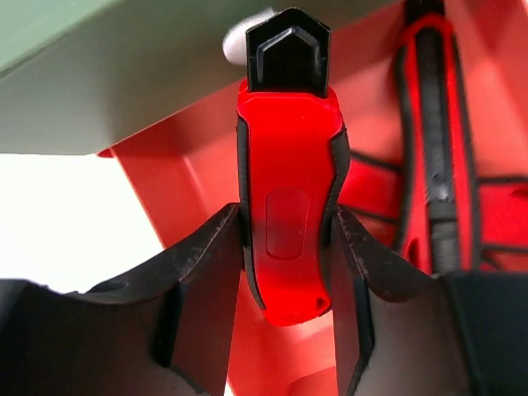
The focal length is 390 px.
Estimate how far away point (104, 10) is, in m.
0.084
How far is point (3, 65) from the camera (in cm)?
8.7
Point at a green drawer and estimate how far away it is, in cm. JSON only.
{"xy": [133, 32], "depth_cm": 9.4}
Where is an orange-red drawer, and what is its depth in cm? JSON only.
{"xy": [173, 182], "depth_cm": 21.1}
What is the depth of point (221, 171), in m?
0.230
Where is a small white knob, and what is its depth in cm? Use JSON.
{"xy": [237, 42], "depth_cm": 10.8}
